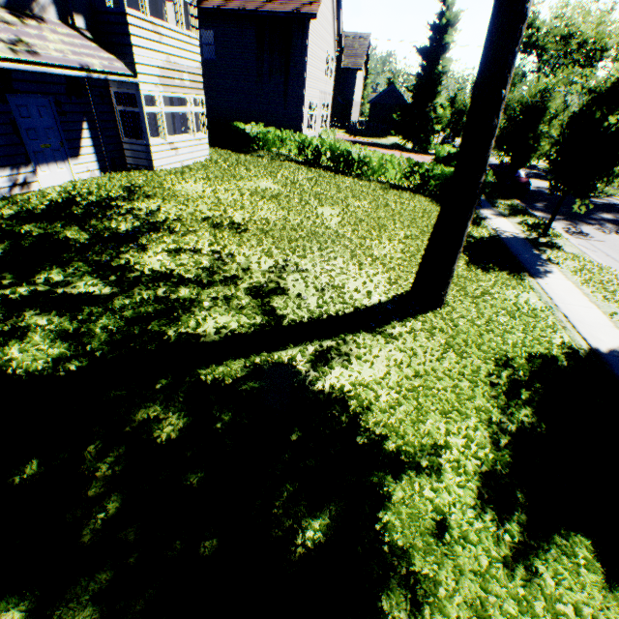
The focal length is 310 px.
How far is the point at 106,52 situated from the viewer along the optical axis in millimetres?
9320

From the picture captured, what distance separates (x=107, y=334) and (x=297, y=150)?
56.9 ft

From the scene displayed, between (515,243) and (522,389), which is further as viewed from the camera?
(515,243)

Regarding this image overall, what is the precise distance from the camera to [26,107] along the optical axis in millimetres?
8188

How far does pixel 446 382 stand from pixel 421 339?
1.10 m

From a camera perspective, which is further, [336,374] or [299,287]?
[299,287]

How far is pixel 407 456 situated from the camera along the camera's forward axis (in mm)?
3924

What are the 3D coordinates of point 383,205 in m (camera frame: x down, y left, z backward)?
(-4.67, -3.32, -13.90)

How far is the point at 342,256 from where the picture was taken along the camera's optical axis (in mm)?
8547

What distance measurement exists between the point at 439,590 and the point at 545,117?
2248cm

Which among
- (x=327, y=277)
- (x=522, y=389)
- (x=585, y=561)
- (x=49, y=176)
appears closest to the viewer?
(x=585, y=561)

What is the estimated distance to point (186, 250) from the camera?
7.04 metres

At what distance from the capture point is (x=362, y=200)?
13.6m

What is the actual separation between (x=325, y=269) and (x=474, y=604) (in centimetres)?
617

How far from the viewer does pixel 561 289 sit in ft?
30.9

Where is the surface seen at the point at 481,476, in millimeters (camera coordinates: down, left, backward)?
(2133, -2195, -3957)

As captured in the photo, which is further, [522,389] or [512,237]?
[512,237]

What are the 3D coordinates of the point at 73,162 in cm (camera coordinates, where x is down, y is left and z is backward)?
(-459, 737, -964)

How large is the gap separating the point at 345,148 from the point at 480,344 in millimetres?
15213

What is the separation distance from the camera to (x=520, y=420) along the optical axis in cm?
486

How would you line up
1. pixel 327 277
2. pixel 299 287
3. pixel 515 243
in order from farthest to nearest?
1. pixel 515 243
2. pixel 327 277
3. pixel 299 287

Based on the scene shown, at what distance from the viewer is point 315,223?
10.4 meters

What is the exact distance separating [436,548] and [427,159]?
1541 inches
